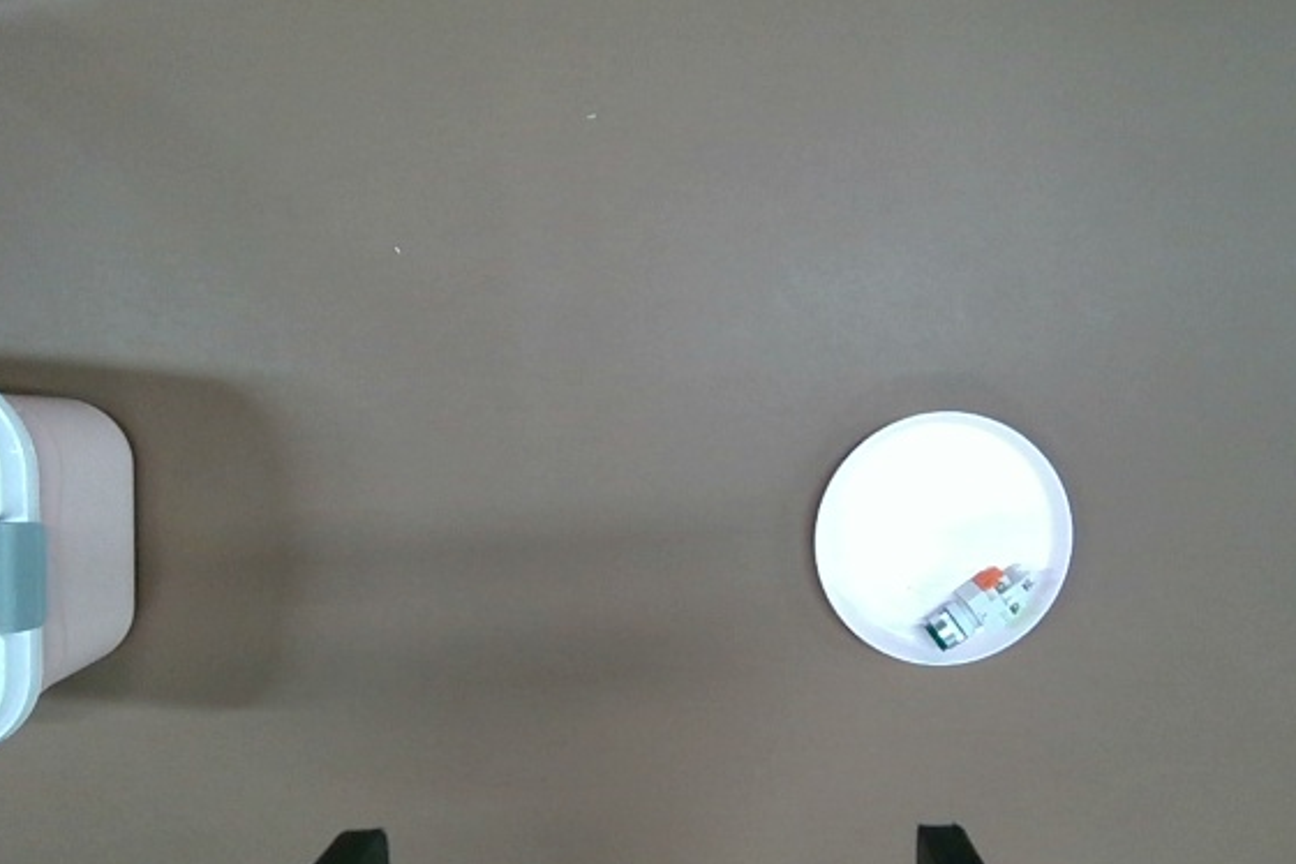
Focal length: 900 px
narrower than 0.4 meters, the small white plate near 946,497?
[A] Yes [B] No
[A] Yes
